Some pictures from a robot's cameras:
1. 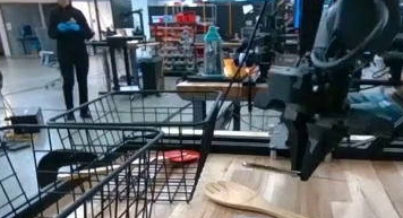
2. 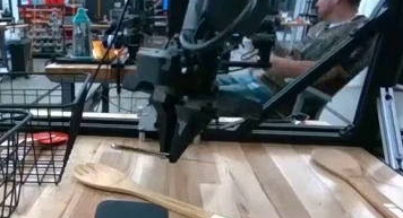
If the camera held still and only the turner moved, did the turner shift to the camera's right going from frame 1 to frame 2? no
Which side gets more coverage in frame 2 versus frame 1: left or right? right
